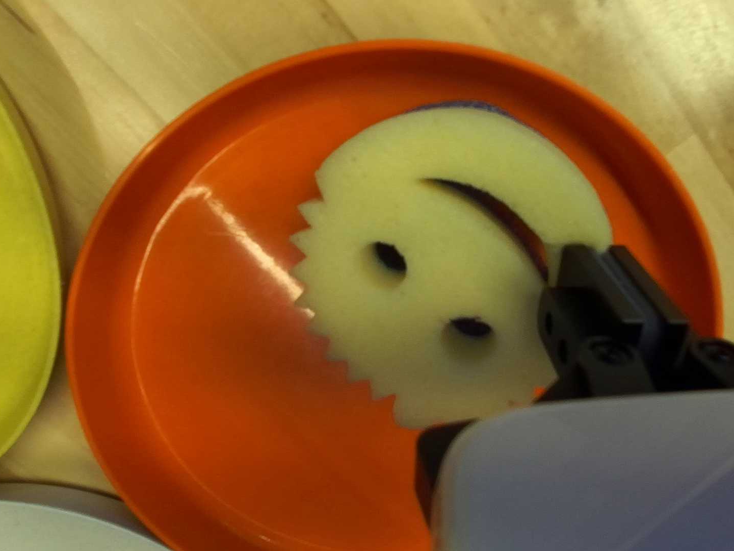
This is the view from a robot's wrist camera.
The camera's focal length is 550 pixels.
deeper object, pixel (352,317) vs the red plate seen at (223,418): red plate seen at (223,418)
sensor-to-pixel (544,474) distance (m): 0.07
pixel (400,210) depth (from camera) (m): 0.16
pixel (499,68) minus pixel (559,493) depth (m): 0.11
depth at pixel (727,260) (m): 0.21
pixel (478,97) camera distance (m): 0.19
range the red plate seen at (223,418) to pixel (478,97) (m): 0.17
